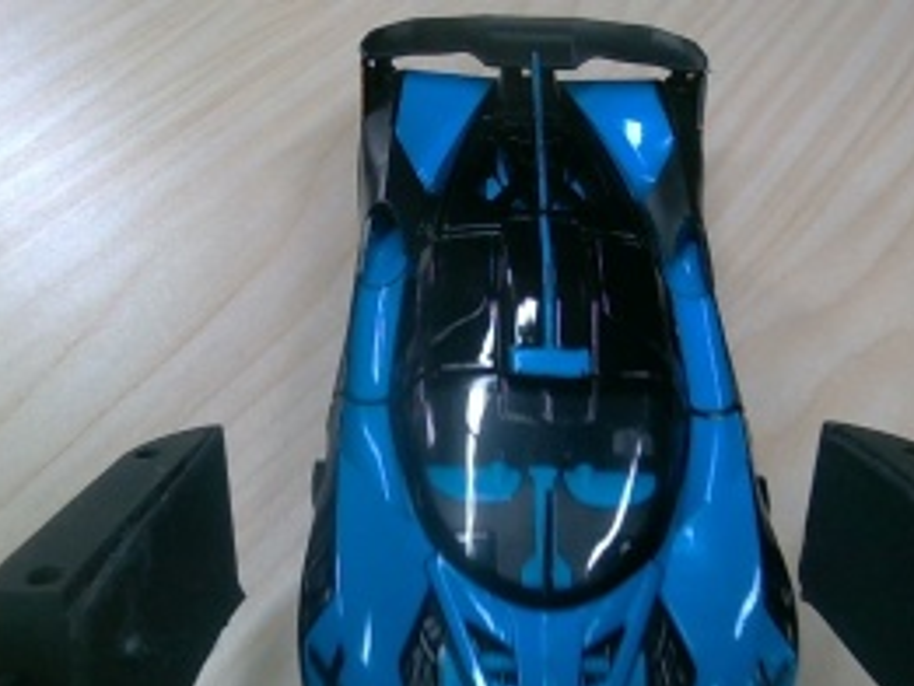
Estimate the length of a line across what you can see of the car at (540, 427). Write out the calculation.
Physical size ~ 6.2 cm
Opposite edges: (330, 427), (744, 427)
Size in pixels = 744 - 330 = 414 px
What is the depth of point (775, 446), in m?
0.141
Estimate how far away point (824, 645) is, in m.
0.122
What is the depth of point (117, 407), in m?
0.141
